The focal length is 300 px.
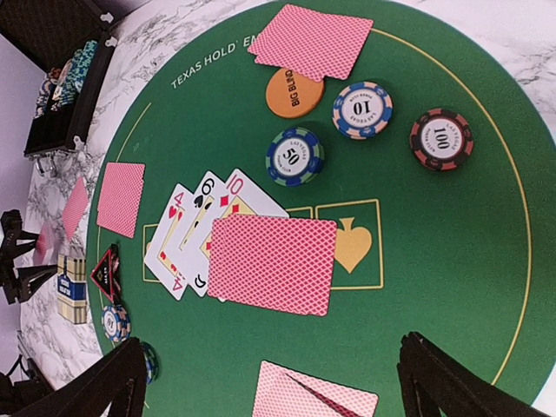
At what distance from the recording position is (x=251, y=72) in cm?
24.7

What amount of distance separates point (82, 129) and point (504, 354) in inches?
21.37

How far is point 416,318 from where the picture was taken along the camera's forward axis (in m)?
0.16

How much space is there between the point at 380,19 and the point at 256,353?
275 mm

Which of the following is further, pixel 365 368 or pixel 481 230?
pixel 365 368

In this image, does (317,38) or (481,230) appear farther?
(317,38)

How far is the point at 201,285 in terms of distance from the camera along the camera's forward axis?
0.24 meters

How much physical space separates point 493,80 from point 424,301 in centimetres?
15.3

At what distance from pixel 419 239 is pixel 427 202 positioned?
2.3 centimetres

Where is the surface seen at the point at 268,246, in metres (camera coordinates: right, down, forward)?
(-0.002, 0.029, 0.214)

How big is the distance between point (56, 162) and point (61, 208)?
4.44 inches

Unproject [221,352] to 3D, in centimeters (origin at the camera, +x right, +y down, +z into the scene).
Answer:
(-3.9, 11.8, 22.0)

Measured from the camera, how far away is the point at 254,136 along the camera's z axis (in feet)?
0.77

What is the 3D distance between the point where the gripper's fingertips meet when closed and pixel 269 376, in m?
0.13

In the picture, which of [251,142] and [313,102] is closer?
[313,102]

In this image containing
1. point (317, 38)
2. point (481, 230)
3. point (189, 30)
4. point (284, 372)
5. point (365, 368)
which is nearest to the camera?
point (481, 230)

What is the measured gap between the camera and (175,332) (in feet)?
0.81

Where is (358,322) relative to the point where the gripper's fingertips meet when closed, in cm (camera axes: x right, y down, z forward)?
(5.4, 2.2, 8.1)

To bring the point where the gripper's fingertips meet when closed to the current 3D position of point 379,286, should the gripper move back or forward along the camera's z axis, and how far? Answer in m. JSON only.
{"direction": "forward", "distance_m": 0.079}

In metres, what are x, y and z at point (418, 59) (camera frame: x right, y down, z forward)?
(0.104, -0.104, 0.177)

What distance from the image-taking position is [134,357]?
85 mm

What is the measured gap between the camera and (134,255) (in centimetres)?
28.9

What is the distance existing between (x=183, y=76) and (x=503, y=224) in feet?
1.04

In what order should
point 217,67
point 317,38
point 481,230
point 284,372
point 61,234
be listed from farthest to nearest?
point 61,234 → point 217,67 → point 317,38 → point 284,372 → point 481,230

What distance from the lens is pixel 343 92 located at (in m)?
0.19

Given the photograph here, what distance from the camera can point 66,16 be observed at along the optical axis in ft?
1.21

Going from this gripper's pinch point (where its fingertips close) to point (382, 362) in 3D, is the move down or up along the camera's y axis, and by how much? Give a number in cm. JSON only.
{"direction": "down", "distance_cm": 4.7}
